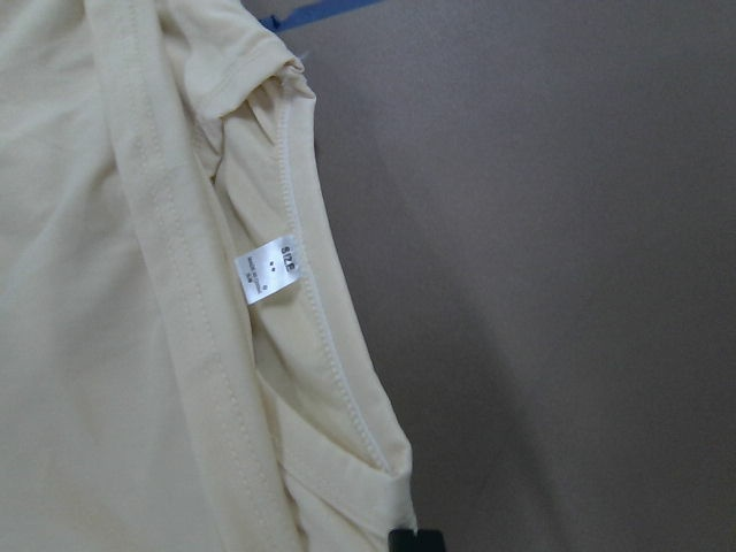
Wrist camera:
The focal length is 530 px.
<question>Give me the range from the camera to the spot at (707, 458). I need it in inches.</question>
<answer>8.5</answer>
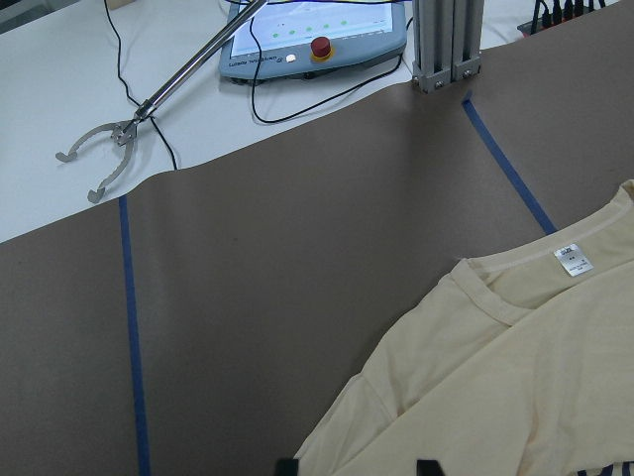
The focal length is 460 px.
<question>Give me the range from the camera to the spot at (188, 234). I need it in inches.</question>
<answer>19.3</answer>
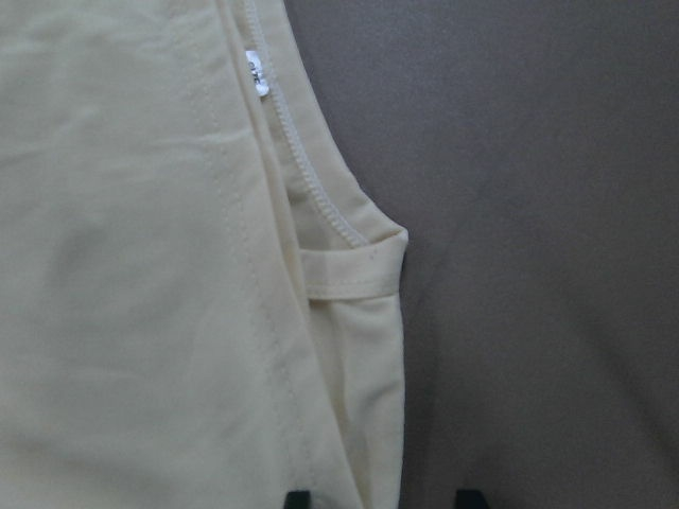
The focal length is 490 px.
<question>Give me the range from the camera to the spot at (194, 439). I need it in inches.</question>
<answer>6.1</answer>
